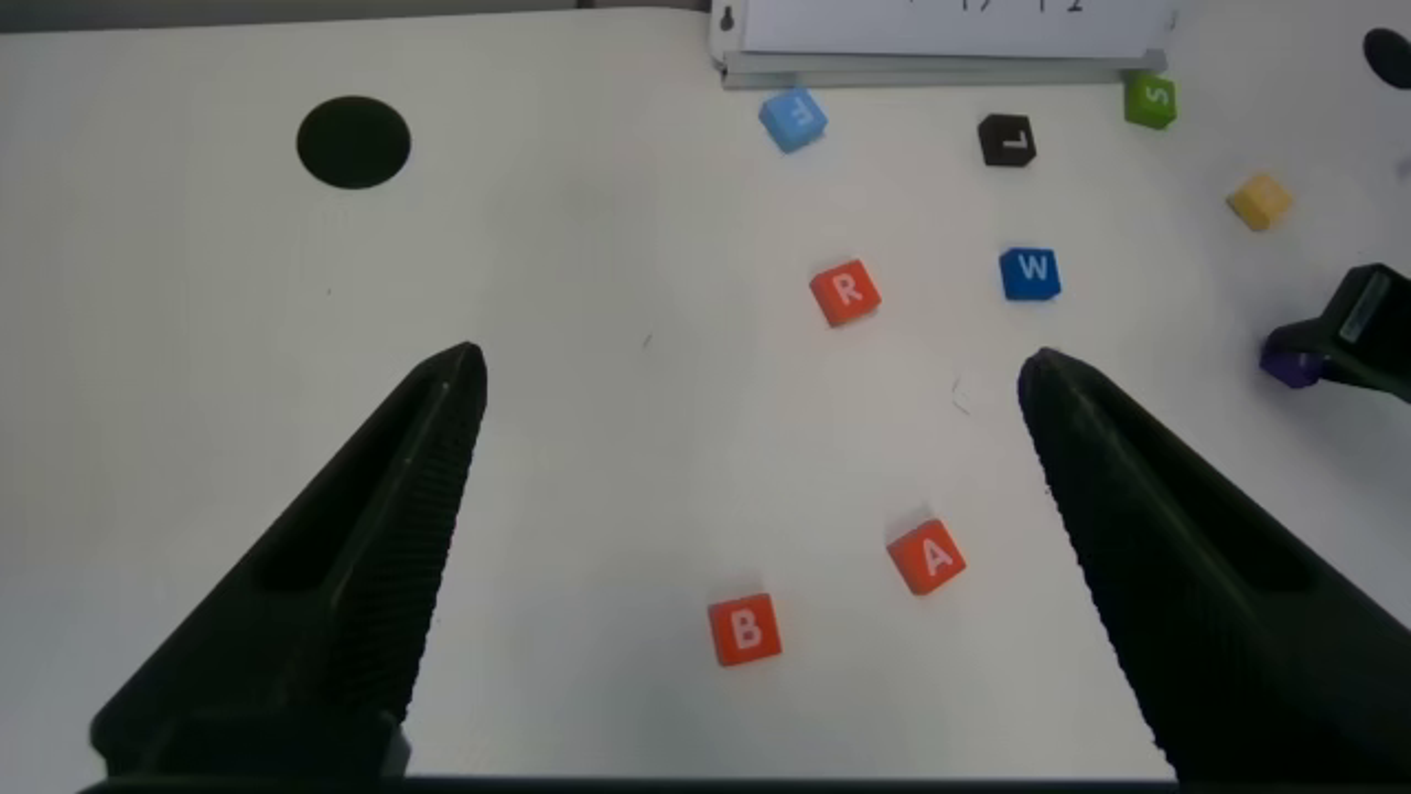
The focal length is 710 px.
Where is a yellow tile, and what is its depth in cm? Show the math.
Location: (1257, 199)
Edges: (1243, 184), (1280, 221)
Apparent size = sqrt((1280 - 1243)**2 + (221 - 184)**2) = 52 px
Physical size ~ 3.6 cm
Depth = focal length * physical size / apparent size = 710 * 3.6 / 52 = 49.2 cm
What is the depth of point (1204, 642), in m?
0.078
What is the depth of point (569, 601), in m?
0.349
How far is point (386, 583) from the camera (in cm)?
8.2
